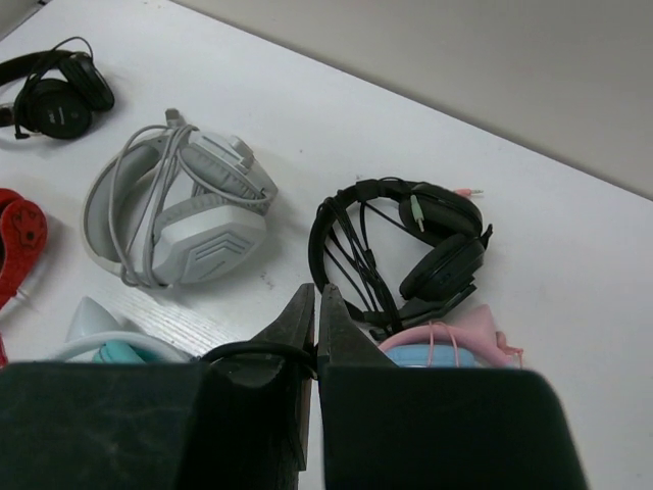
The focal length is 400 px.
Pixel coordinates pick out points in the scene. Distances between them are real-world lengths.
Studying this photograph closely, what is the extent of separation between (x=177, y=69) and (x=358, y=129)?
0.276 metres

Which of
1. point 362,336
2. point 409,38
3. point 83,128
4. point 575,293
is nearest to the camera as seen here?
point 362,336

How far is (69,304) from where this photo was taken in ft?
1.405

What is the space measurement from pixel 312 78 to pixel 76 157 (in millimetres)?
326

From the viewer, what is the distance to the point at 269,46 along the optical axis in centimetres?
58.1

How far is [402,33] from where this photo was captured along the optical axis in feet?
1.530

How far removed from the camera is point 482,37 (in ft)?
1.379

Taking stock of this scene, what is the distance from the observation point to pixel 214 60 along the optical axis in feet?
1.868

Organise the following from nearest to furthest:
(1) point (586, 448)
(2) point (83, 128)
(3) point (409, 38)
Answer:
(1) point (586, 448), (3) point (409, 38), (2) point (83, 128)

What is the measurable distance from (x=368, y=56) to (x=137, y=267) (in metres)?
0.382

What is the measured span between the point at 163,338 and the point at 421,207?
0.976 feet

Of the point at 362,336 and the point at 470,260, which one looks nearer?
the point at 362,336

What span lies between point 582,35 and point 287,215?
34.5 centimetres

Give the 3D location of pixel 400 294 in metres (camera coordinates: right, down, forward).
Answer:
(0.070, 0.056, 0.432)

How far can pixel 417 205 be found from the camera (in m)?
0.398

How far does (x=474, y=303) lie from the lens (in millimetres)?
428

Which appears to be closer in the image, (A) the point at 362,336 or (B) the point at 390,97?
(A) the point at 362,336

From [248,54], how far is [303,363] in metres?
0.588

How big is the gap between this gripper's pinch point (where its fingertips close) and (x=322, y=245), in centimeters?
28.1

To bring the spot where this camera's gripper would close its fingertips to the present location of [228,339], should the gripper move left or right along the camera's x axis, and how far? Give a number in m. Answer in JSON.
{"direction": "left", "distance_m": 0.106}

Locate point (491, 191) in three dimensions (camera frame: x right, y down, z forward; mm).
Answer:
(189, -62, 485)

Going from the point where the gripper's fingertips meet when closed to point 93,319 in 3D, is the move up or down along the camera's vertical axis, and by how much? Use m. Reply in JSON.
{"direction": "down", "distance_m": 0.052}

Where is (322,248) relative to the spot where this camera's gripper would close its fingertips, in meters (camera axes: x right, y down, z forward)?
(-0.007, -0.012, 0.280)

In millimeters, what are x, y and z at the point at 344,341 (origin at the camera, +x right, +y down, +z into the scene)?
(2, 22, 90)

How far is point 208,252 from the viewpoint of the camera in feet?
1.227

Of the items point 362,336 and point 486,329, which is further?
point 486,329

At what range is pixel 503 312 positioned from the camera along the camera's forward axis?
16.80 inches
